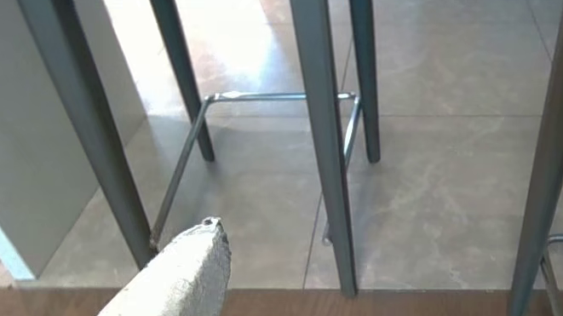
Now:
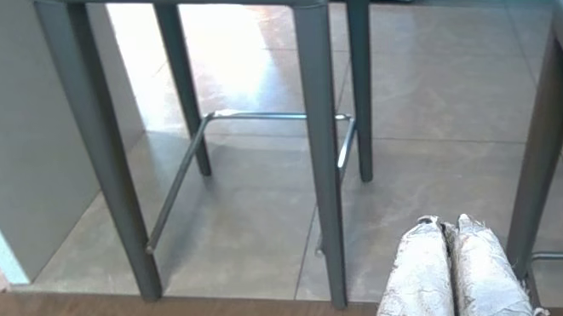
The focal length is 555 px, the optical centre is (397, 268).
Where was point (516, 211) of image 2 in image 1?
[532, 190]
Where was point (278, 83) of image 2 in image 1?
[281, 60]
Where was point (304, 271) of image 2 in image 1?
[312, 258]
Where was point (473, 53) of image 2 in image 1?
[481, 21]
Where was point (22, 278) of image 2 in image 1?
[27, 274]
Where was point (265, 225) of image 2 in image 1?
[271, 211]
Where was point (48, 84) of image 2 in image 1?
[41, 73]
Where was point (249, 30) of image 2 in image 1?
[249, 5]
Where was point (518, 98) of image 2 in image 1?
[529, 68]
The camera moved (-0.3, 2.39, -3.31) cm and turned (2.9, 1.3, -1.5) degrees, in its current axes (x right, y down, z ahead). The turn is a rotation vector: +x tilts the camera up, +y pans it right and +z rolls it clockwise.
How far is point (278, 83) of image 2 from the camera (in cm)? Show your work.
Match in image 1: (281, 60)
Lens distortion: small
Corrected for the turn = (281, 60) rotated by (-2.9, -1.3, 1.5) degrees = (275, 87)
Disparity in y = 87 − 83 = 4 px, too small to triangulate
Depth by eye ≈ 169.7 cm
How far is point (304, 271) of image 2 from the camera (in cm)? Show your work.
Match in image 1: (312, 258)
Lens distortion: small
Corrected for the turn = (312, 258) rotated by (-2.9, -1.3, 1.5) degrees = (299, 284)
Disparity in y = 284 − 271 = 13 px
Pixels from centre = 284 − 268 = 16 px
Depth = (focal length × move down − pixels from centre × move ahead) / disparity = (555 × 2.39 − 16 × (-3.31)) / 13 = (1326.45 − (-52.96)) / 13 = 1379.41 / 13 = 106.1 cm
